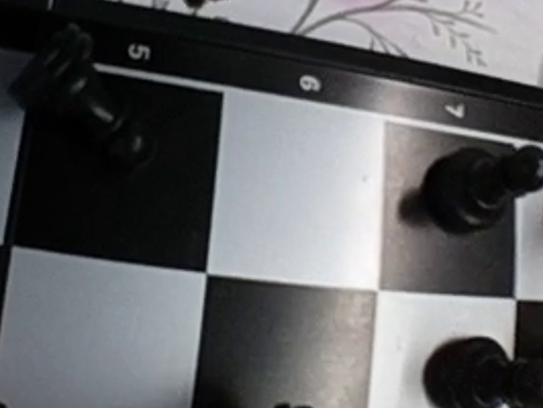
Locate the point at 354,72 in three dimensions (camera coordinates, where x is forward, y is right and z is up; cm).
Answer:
(12.9, 1.6, 2.4)

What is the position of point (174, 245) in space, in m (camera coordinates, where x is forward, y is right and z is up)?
(0.112, -0.016, -0.007)

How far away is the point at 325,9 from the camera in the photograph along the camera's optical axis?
149 millimetres

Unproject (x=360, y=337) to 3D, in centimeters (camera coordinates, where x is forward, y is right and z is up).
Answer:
(12.1, 1.6, -2.3)

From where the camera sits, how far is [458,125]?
135 millimetres

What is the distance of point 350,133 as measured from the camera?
0.13m

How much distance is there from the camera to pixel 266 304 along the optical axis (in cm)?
11.6

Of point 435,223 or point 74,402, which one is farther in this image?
point 435,223

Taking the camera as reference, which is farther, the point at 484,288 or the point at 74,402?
the point at 484,288

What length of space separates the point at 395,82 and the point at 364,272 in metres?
0.04

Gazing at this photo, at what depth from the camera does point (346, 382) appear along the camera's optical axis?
0.12m

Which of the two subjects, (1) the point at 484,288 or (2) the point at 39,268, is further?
(1) the point at 484,288

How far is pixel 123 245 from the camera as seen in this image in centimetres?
10.9

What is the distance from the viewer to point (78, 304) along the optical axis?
10.5cm

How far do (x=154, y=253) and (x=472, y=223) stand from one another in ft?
0.19

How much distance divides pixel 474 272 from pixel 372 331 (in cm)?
2.5

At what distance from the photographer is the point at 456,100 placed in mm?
136

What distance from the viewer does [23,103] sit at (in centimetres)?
10.3

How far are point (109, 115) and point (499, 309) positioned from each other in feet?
0.27

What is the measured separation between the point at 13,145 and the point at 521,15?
0.426 feet

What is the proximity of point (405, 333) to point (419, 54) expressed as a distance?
0.07 m
